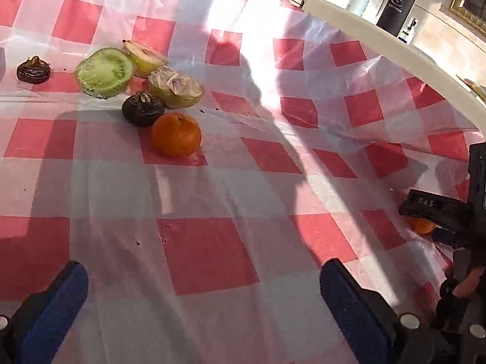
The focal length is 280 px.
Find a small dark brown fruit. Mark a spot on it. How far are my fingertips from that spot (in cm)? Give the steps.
Where the fingertips would meet: at (203, 258), depth ≈ 13.1 cm
Small dark brown fruit: at (142, 109), depth ≈ 24.9 cm
Ahead = object depth - fingertip depth = 24.9 - 13.1 = 11.8 cm
Right of the fingertips ≈ -5.6 cm
Down from the fingertips ≈ -10.4 cm
Distance = √(ahead² + right² + down²) = √(11.8² + (-5.6)² + (-10.4)²) = 16.7 cm
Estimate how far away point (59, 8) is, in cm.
26.4
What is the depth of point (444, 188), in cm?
28.5
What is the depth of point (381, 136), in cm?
35.7
